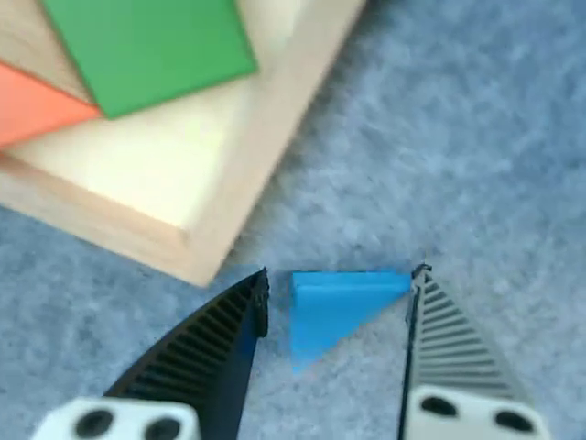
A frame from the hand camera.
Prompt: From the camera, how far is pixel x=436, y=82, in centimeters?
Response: 9.9 cm

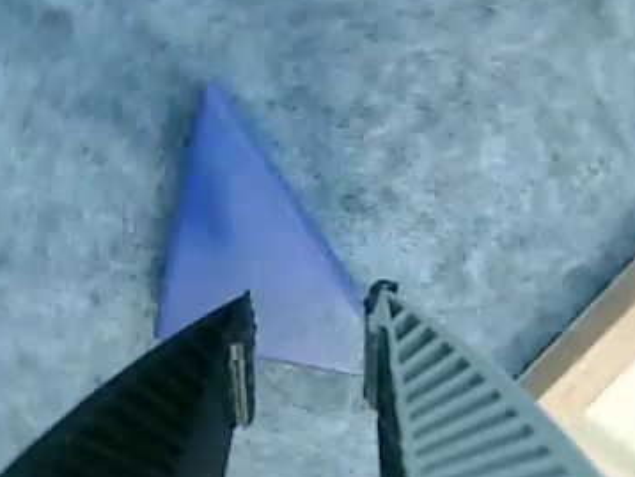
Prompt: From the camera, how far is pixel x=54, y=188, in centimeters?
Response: 13.7 cm

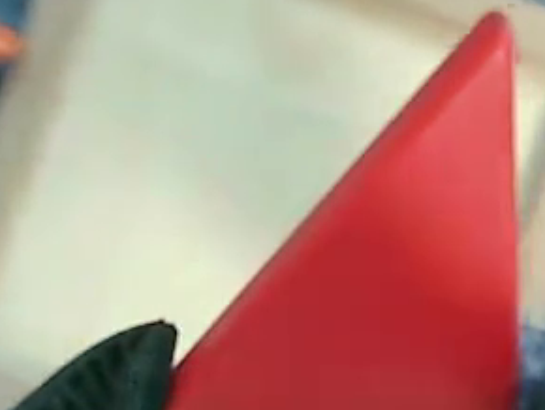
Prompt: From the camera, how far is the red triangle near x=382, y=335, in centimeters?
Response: 10.7 cm

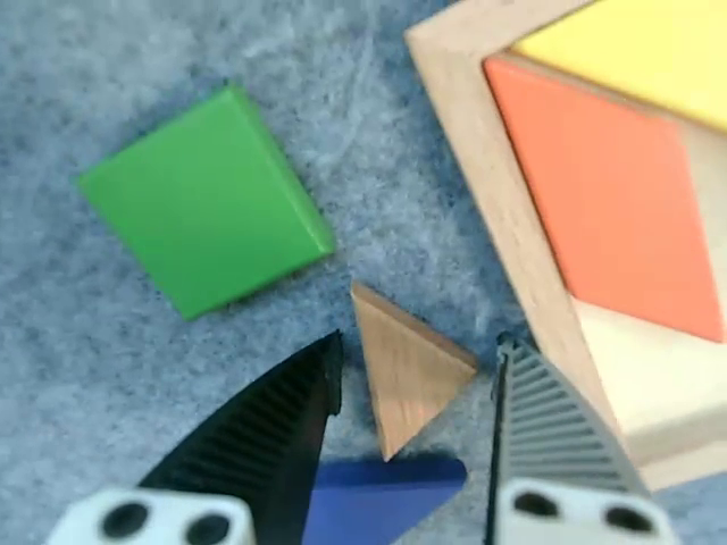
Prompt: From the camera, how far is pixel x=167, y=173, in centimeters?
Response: 9.3 cm

